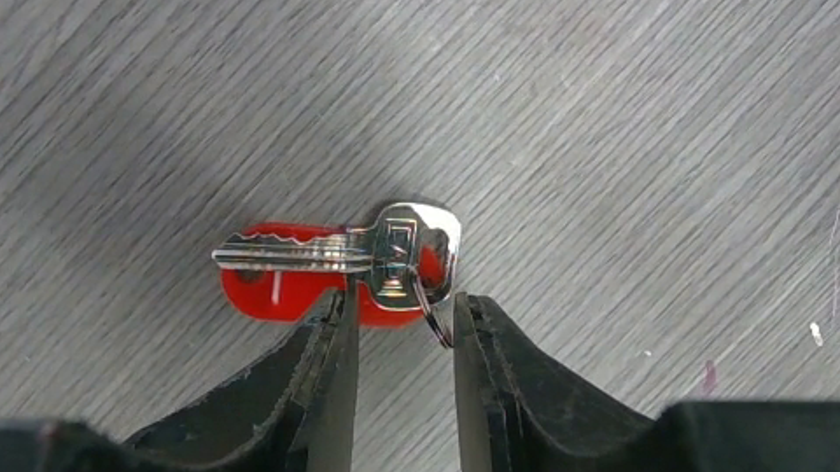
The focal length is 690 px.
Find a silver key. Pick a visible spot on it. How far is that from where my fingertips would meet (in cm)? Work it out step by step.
Where the fingertips would meet: pixel (409, 308), depth ≈ 14.9 cm
Silver key: pixel (378, 254), depth ≈ 14.8 cm
Ahead = object depth − fingertip depth = 14.8 − 14.9 = -0.1 cm
Right of the fingertips ≈ -0.7 cm
Down from the fingertips ≈ -1.2 cm
Straight-line distance = √(ahead² + right² + down²) = √((-0.1)² + (-0.7)² + (-1.2)²) = 1.4 cm
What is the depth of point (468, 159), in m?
0.155
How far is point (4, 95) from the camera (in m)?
0.129
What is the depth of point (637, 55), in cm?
15.9
